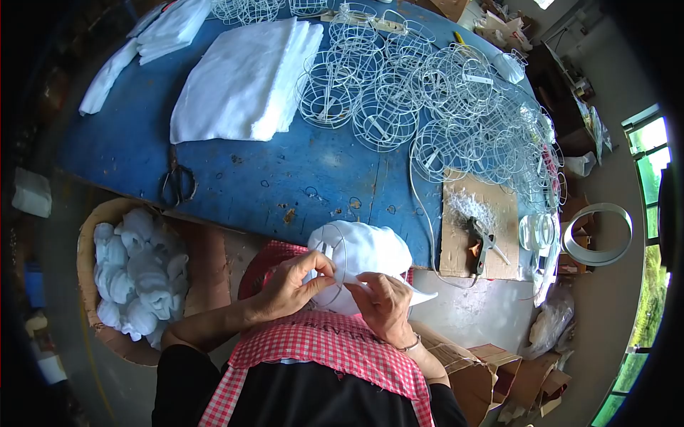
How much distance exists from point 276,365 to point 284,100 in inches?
18.92

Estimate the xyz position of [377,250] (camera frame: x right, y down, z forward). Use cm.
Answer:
(5.4, 4.7, 30.3)

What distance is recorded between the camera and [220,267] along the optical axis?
907 millimetres

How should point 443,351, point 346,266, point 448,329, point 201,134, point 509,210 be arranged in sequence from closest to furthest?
1. point 346,266
2. point 201,134
3. point 509,210
4. point 443,351
5. point 448,329

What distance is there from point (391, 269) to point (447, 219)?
246mm

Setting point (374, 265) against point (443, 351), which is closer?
point (374, 265)

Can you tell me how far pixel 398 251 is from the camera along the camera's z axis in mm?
347

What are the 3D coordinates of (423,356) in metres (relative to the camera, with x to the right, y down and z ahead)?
(0.139, 0.231, 0.291)

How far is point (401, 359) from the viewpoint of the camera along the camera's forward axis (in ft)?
0.77

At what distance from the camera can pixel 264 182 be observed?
426 millimetres

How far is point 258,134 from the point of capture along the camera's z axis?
39.4cm

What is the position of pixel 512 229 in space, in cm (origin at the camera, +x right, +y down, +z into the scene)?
(51.0, 3.6, 50.0)

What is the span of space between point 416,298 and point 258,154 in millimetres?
426

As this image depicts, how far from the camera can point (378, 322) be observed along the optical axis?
252mm

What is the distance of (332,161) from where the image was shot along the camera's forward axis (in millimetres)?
454

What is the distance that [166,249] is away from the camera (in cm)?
65.5

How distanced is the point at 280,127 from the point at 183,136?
8.77 inches

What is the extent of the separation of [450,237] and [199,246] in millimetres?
825

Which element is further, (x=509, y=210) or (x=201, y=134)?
(x=509, y=210)

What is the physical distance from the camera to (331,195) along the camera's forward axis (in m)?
0.44

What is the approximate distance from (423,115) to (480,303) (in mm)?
1267

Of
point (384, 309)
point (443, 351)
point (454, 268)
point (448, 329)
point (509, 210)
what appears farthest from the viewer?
point (448, 329)

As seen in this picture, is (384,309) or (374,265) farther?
(374,265)
